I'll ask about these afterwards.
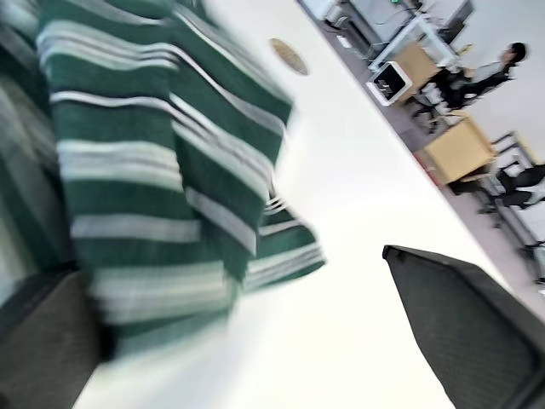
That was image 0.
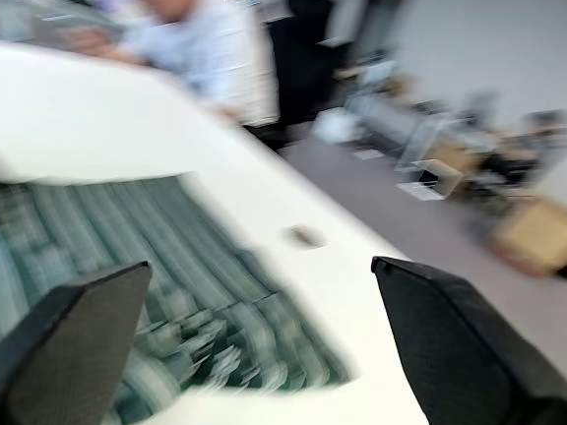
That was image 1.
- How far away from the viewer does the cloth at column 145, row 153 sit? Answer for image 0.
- 4.2 inches
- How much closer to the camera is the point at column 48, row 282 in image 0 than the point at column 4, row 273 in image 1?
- 5.3 inches
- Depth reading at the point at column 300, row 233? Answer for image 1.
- 14.7 inches
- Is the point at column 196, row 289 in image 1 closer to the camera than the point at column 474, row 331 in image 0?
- No
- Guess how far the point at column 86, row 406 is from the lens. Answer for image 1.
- 2.4 inches
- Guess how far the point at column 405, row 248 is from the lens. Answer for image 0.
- 3.6 inches
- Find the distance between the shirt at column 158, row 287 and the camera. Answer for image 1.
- 9.2 inches
